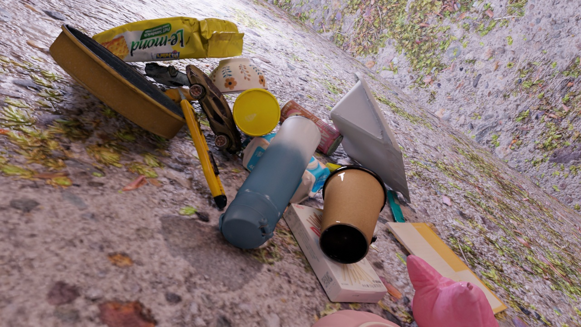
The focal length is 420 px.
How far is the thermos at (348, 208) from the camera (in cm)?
56.1
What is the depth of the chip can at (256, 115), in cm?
71.7
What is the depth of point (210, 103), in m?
0.642
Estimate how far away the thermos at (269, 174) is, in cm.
55.0
